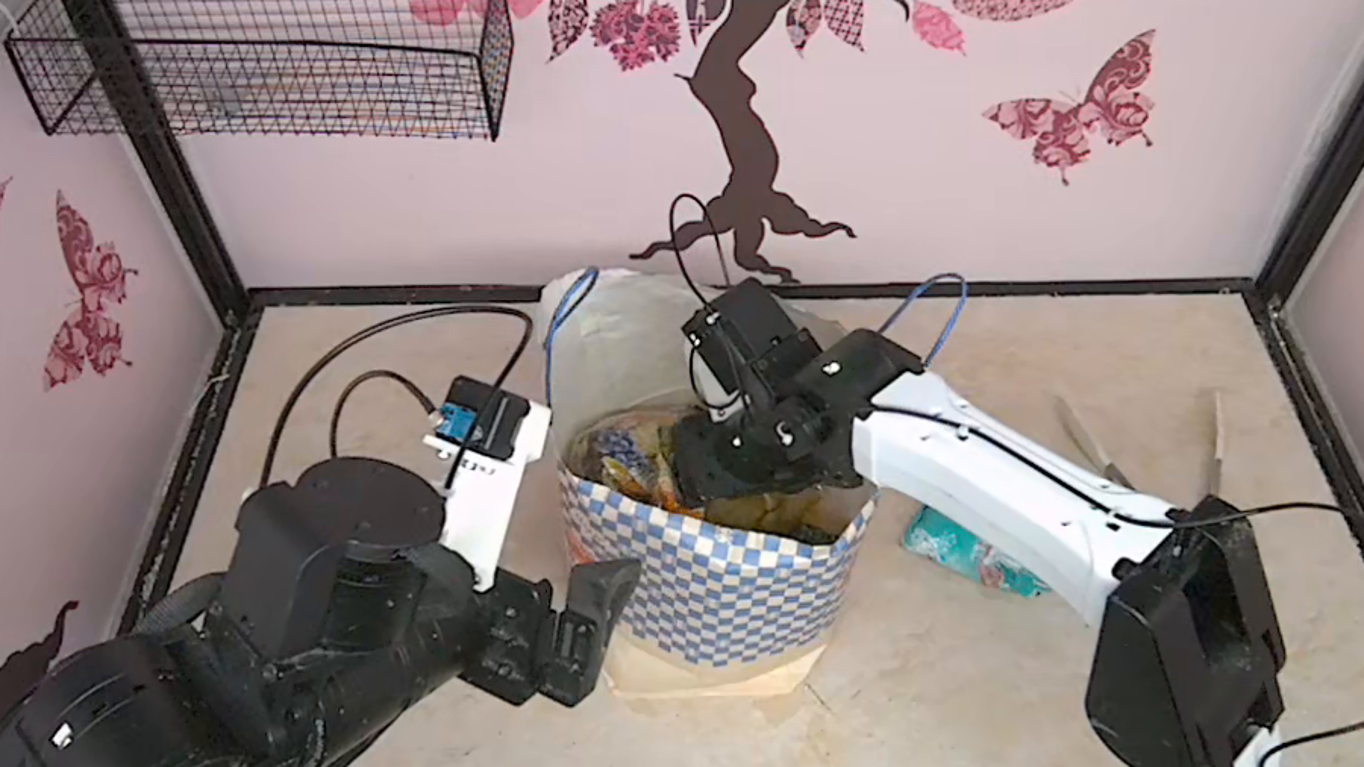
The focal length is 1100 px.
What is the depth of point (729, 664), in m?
0.87
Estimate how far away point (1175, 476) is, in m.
1.07
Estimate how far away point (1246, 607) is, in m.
0.56
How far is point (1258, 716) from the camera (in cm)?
58.5
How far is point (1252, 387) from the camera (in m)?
1.16
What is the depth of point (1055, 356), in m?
1.18
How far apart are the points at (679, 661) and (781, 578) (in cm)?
15.7
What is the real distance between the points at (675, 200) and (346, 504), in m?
0.40
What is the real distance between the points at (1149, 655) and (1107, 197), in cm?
78.5
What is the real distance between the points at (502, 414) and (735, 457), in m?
0.32
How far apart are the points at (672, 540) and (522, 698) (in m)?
0.25
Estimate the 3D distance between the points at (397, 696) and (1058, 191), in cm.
96.5
